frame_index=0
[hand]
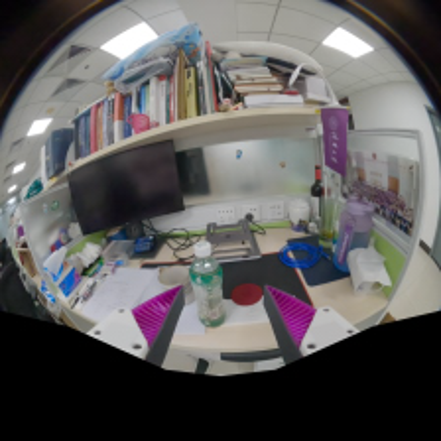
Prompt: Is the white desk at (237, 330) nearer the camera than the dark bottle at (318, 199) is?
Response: yes

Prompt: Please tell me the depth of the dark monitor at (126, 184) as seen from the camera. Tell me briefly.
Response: Depth: 64.9 cm.

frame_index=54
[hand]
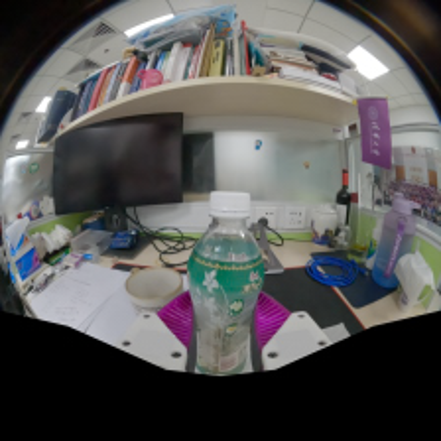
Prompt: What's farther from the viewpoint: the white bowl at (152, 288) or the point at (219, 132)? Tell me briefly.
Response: The point at (219, 132) lies farther out.

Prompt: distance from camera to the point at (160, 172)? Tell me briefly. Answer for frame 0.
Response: 67.2 cm, roughly.

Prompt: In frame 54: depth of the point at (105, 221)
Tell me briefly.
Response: It's 57.2 cm away.

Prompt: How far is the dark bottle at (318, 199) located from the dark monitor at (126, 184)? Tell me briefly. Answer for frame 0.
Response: They're about 82.4 cm apart.

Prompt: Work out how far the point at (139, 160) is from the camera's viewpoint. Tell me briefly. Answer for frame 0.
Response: 62.9 cm or so.

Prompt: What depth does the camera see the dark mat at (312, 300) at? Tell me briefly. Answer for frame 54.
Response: I'd say 28.6 cm.

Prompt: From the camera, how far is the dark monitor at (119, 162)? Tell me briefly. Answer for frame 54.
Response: It's 48.2 cm away.

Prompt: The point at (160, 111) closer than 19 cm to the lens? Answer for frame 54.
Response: no

